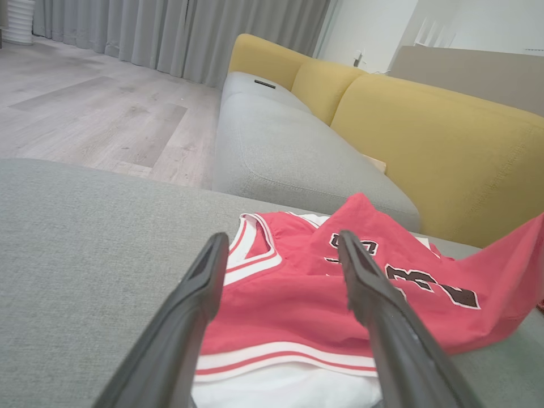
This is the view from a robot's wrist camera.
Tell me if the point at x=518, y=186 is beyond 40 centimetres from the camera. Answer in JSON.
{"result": true}
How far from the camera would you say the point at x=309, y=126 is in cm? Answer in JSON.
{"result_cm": 114}
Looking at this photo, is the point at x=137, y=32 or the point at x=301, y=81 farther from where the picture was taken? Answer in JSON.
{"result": "point at x=137, y=32"}
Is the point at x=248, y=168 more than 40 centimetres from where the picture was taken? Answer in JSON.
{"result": true}
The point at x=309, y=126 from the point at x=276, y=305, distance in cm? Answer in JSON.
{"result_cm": 101}
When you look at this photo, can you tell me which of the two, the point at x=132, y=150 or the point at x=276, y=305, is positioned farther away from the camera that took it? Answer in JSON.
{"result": "point at x=132, y=150"}
